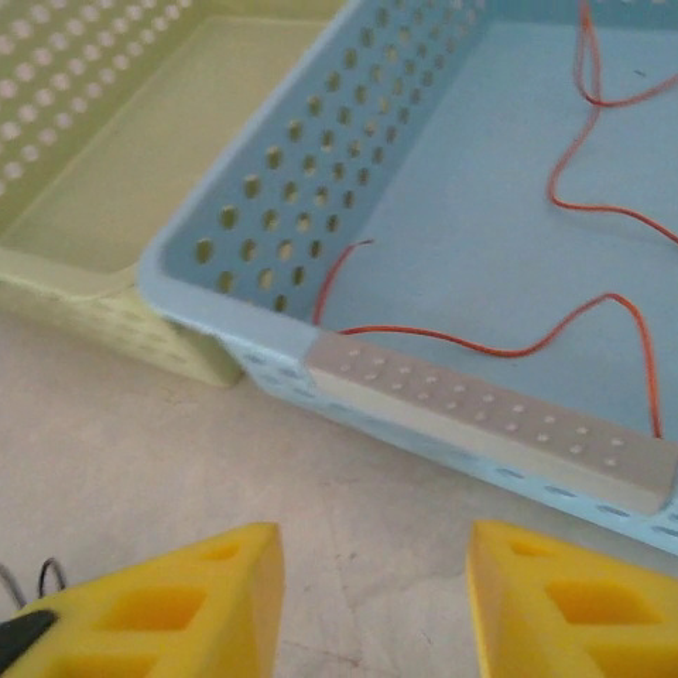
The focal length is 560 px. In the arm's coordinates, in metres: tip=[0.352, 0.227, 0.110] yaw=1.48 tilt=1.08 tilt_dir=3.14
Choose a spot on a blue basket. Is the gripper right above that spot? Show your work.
Blue basket: at (485, 424)
Going straight down, the gripper lands at: (427, 632)
Offset right in the image ~ 0.022 m
Offset up in the image ~ 0.027 m
Image right, in the arm's axes = (cos(yaw), sin(yaw)) = (cos(1.48), sin(1.48)) = (0.091, 0.996)
Image up, in the arm's axes = (-sin(yaw), cos(yaw)) = (-0.996, 0.091)
Move = offset right * image right + offset up * image up = 0.022 * (0.091, 0.996) + 0.027 * (-0.996, 0.091) = (-0.025, 0.024) m
Goal = tip + move = (0.352, 0.227) + (-0.025, 0.024) = (0.327, 0.251) m
Distance to move = sqrt((-0.025)**2 + 0.024**2) = 0.035 m
Lined up (within 0.02 m)? 0.035 >= 0.02, so no
